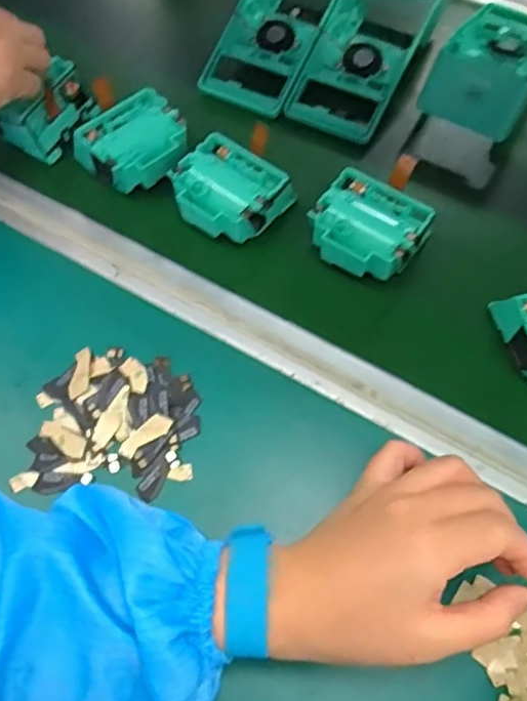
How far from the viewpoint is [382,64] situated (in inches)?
21.80

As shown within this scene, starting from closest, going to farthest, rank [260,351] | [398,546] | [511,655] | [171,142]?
[398,546] → [511,655] → [260,351] → [171,142]

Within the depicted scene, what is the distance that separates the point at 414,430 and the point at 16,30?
0.41 metres

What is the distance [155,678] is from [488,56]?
21.58 inches

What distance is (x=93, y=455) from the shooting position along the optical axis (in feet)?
1.28

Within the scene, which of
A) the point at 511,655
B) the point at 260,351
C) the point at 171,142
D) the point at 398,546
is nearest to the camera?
the point at 398,546

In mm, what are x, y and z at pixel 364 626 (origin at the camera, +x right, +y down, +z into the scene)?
(47, 129, 287)

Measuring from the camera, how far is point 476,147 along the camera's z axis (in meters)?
0.54

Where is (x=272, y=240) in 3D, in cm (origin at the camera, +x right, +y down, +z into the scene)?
(0.7, -8.6, 48.8)

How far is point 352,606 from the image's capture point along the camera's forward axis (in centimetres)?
28.6

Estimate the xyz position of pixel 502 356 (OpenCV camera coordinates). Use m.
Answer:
(0.171, 0.004, 0.449)

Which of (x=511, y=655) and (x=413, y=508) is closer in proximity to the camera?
(x=413, y=508)

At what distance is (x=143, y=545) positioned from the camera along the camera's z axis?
297 mm

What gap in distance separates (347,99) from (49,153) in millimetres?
262

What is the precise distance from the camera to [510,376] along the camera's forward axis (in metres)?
0.45

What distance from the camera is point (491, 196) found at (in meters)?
0.52

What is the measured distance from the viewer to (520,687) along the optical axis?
1.111ft

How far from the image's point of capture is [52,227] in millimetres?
483

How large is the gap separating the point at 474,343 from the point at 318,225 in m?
0.14

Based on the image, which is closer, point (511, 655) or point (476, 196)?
point (511, 655)

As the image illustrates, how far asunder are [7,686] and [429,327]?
0.35m

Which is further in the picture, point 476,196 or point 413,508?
point 476,196

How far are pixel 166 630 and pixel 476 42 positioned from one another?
0.54 metres
